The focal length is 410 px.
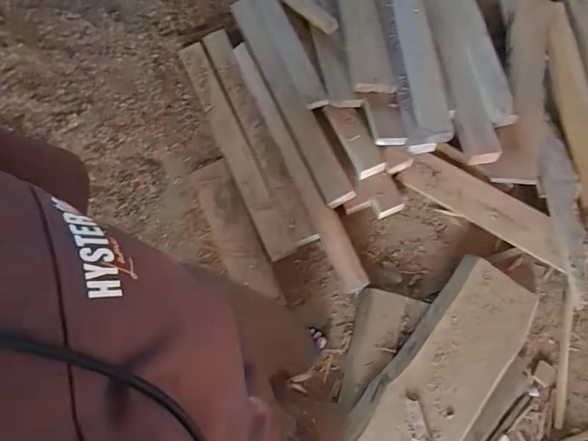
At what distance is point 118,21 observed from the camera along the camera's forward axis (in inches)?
76.01

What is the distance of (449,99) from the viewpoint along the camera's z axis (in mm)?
1506

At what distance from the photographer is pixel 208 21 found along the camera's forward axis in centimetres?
188.0

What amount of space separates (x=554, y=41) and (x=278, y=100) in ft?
3.756

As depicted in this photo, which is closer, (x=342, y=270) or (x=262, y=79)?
(x=342, y=270)

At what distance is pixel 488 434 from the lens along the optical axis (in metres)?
1.223

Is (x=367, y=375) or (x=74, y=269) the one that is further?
(x=367, y=375)

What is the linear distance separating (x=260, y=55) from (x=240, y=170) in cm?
52.4

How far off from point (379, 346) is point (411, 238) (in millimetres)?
407

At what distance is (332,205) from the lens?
55.88 inches

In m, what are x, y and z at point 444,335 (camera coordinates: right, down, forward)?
(0.474, 0.363, 1.262)

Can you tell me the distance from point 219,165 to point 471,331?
107.2 cm

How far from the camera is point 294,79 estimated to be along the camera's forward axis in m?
1.649

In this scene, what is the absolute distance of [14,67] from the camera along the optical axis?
1.868m

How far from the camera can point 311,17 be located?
164.6 centimetres

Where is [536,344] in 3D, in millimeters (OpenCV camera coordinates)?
(802, 411, 1307)

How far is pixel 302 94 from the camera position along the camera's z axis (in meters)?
1.596

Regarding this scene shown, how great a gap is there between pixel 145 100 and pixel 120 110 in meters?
0.109

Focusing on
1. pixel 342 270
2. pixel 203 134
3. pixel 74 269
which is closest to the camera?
pixel 74 269

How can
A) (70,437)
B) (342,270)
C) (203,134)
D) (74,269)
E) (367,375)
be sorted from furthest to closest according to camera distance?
(203,134), (342,270), (367,375), (74,269), (70,437)

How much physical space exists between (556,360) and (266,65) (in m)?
1.516

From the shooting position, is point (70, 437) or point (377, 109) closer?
point (70, 437)

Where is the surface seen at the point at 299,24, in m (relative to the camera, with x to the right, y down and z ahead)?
(0.024, -0.795, 1.677)
